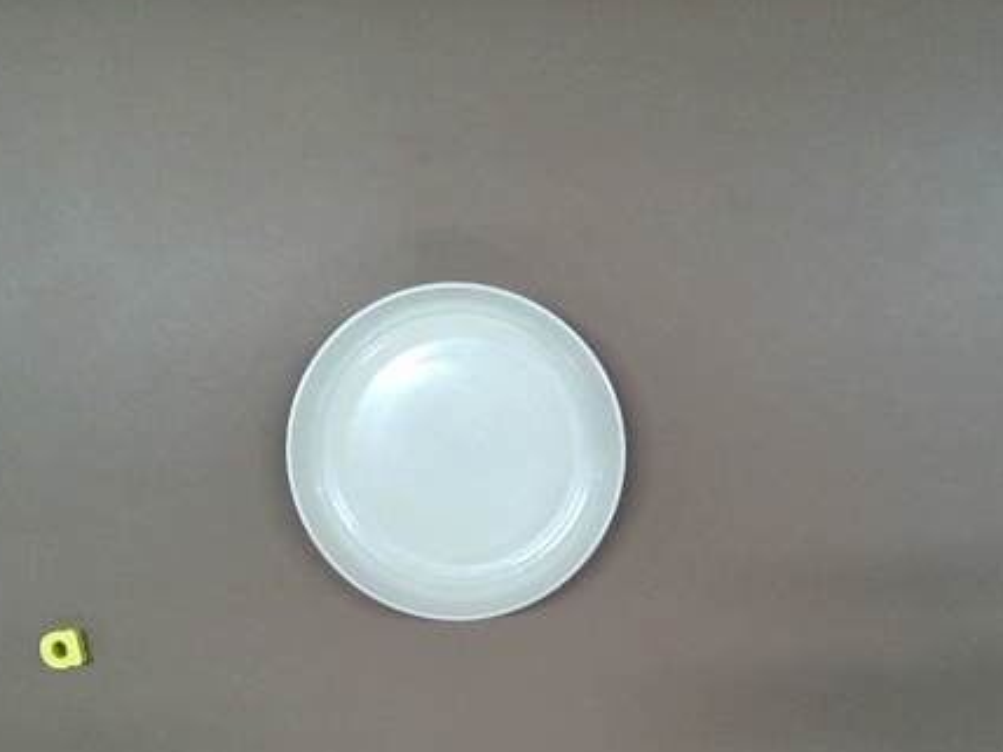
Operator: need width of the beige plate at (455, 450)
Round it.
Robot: Approx. 20 cm.
